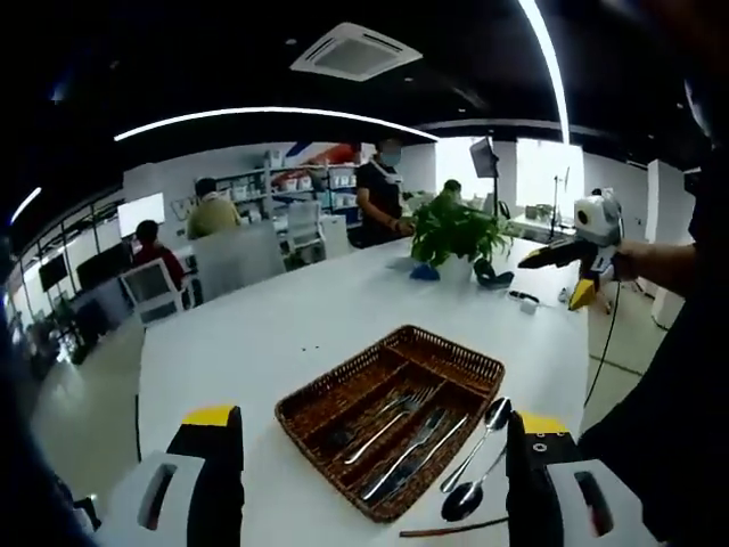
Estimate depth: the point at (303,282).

949 millimetres

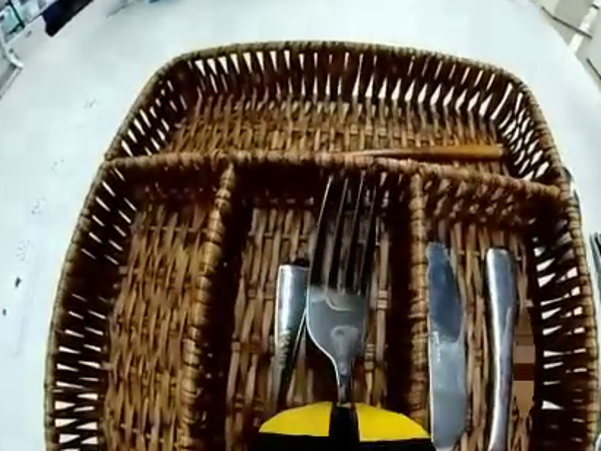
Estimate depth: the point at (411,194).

124 millimetres

